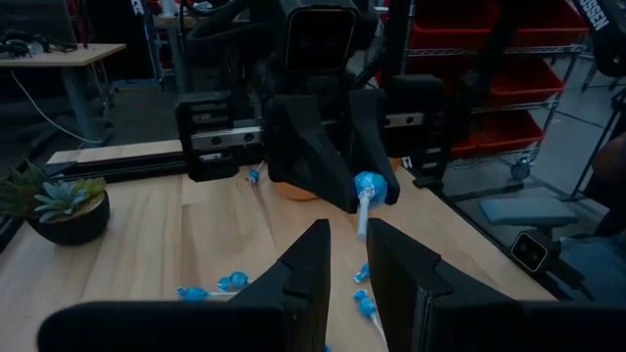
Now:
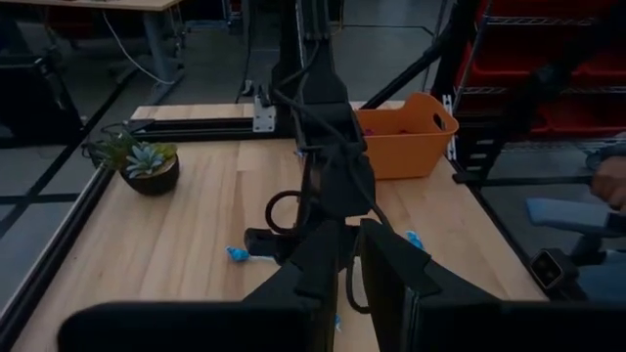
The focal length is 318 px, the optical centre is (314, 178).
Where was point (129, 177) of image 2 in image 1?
[40, 222]
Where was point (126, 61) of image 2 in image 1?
[44, 123]
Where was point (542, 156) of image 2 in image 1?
[475, 173]
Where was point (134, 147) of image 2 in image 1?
[46, 183]
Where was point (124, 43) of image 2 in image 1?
[40, 104]
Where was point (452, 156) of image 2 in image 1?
[408, 165]
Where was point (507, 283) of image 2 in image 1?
[496, 275]
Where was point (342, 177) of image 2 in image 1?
moved
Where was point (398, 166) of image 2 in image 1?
hidden
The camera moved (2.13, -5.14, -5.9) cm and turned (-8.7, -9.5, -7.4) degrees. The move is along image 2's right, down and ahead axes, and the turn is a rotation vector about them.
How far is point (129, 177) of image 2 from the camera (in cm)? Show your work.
Match in image 1: (40, 222)
Lens distortion: small
Without the rotation = (40, 222) rotated by (8.7, 9.5, 7.4) degrees = (121, 143)
Parallax in y = 143 - 177 = -34 px
Pixels from centre = 143 - 178 = -35 px
Depth = (focal length * move down - pixels from centre * move ahead) / parallax = (318 * (-5.14) - (-35) * (-5.9)) / (-34) = (-1634.52 - 206.5) / (-34) = -1841.02 / (-34) = 54.1 cm
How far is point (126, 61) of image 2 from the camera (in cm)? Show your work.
Match in image 1: (44, 123)
Lens distortion: small
Without the rotation = (44, 123) rotated by (8.7, 9.5, 7.4) degrees = (126, 52)
Parallax in y = 52 - 61 = -9 px, too small to triangulate
Depth by eye: about 301.4 cm
